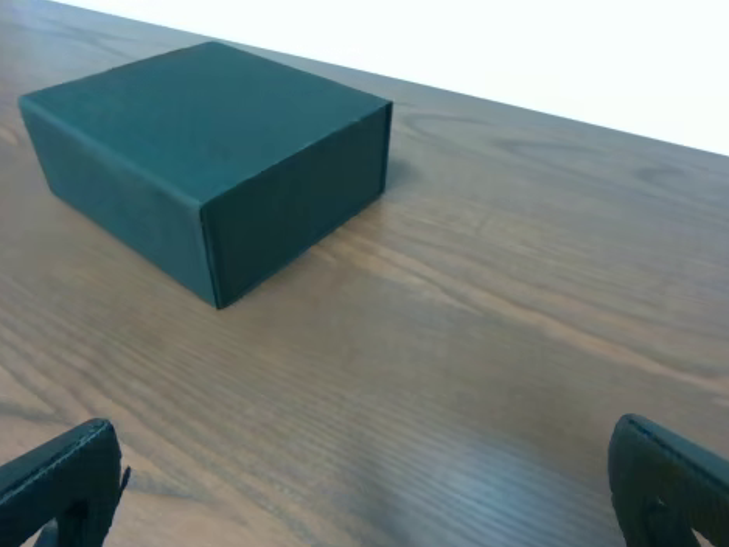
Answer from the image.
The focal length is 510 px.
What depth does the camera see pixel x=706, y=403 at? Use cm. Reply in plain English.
The camera's distance to pixel x=706, y=403 comes out to 28.5 cm.
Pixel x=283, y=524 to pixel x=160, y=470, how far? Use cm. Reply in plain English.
From pixel x=283, y=524 to pixel x=160, y=470 it is 6.6 cm.
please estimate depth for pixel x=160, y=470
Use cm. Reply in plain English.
Seen from the camera, pixel x=160, y=470 lies at a depth of 23.9 cm.
